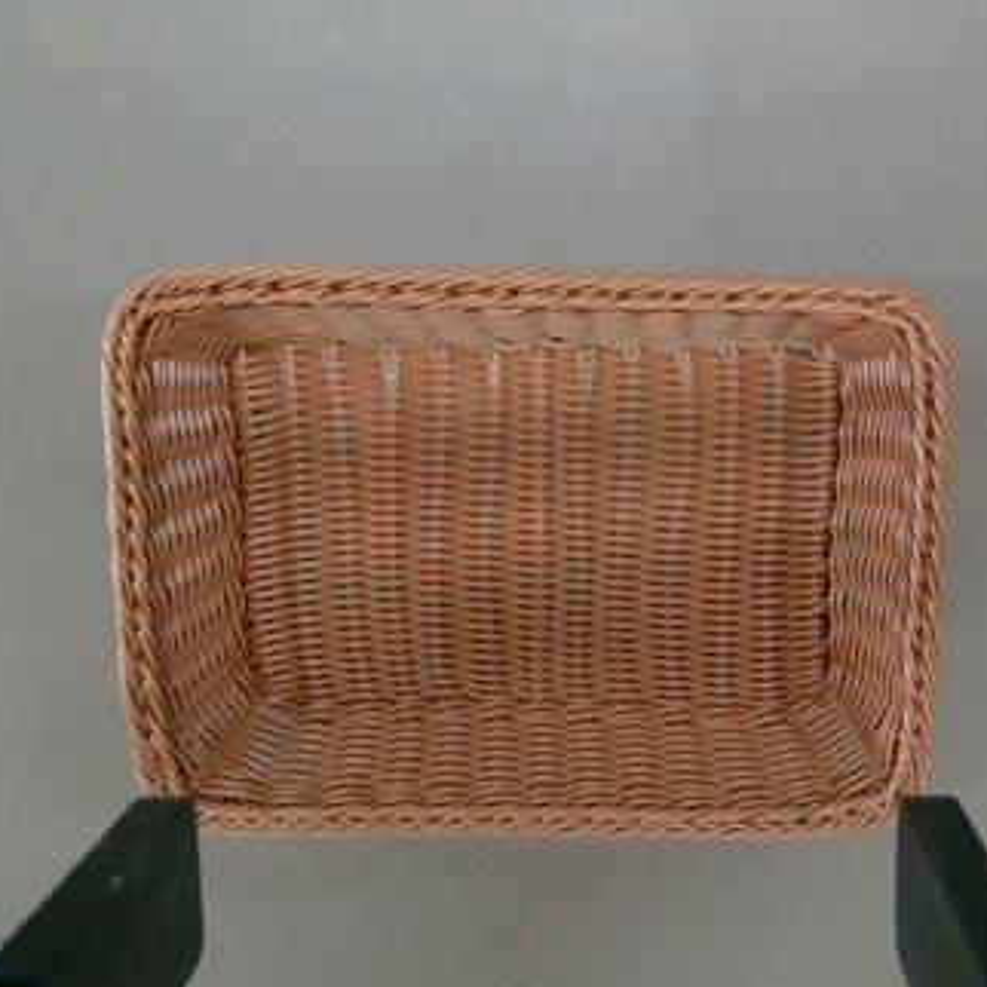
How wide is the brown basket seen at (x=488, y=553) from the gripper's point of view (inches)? Somewhere near 9.6 inches.
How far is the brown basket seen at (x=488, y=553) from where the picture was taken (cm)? I'd say 55.2 centimetres.
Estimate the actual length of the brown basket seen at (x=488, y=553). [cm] 34.5 centimetres.
